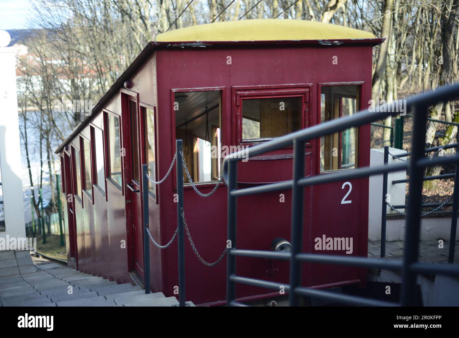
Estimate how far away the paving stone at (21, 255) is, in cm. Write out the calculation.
Edge pixels: (15, 255), (30, 254)
Real size: about 31.1 cm
Size in the image = sqrt((30 - 15)^2 + (255 - 254)^2) = 15 px
Focal length: about 490 px
Distance from the camera = focal length * real size / size in the image = 490 * 31.1 / 15 = 1015.9 cm
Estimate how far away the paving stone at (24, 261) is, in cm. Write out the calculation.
Edge pixels: (16, 260), (32, 260)
Real size: about 32.8 cm
Size in the image = 32 - 16 = 16 px
Distance from the camera = focal length * real size / size in the image = 490 * 32.8 / 16 = 1004.5 cm
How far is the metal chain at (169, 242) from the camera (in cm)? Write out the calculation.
Edge pixels: (146, 232), (177, 231)
Real size: about 30.5 cm
Size in the image = sqrt((177 - 146)^2 + (232 - 231)^2) = 31 px
Distance from the camera = focal length * real size / size in the image = 490 * 30.5 / 31 = 482.1 cm
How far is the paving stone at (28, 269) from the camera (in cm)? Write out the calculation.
Edge pixels: (19, 270), (36, 268)
Real size: about 32.0 cm
Size in the image = sqrt((36 - 19)^2 + (270 - 268)^2) = 17 px
Distance from the camera = focal length * real size / size in the image = 490 * 32.0 / 17 = 922.4 cm
